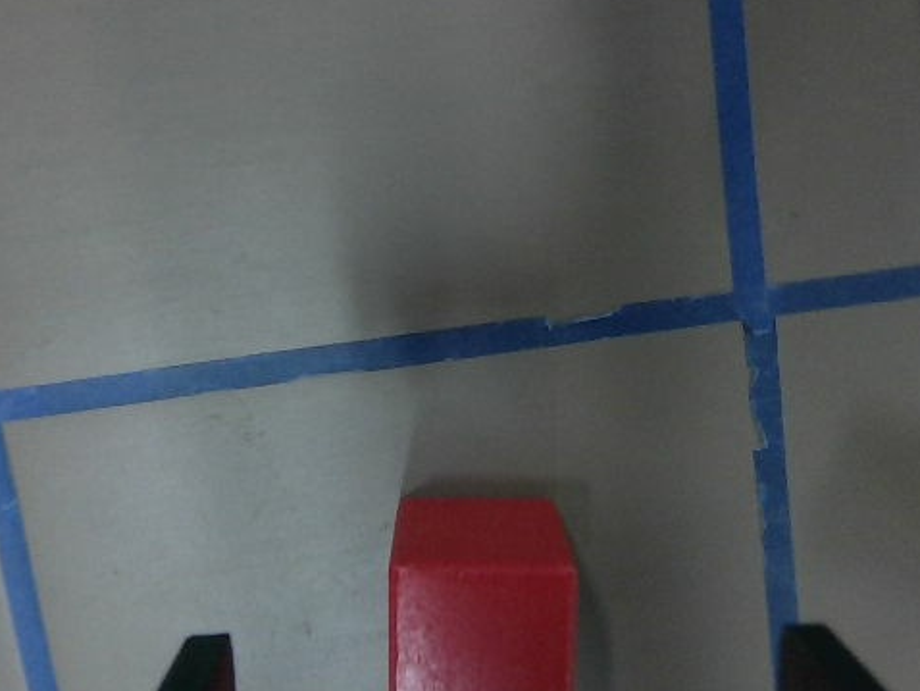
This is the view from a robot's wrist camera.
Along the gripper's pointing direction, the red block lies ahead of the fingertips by 7.2 cm.
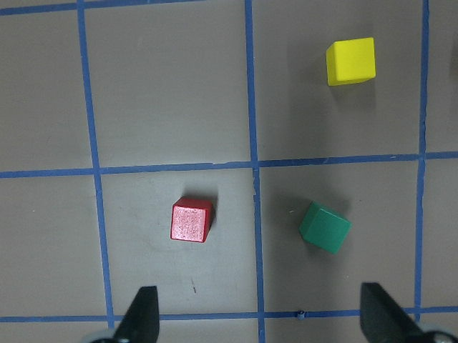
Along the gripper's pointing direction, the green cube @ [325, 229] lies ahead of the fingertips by 28.7 cm.
